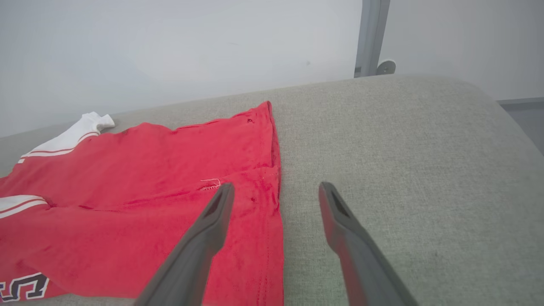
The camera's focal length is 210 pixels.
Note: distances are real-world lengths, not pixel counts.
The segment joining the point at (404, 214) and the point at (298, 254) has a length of 10.0 centimeters.
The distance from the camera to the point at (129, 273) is 17.7 centimeters.
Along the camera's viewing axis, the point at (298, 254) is 17.9 centimeters out.
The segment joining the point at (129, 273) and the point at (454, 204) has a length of 29.1 centimeters.
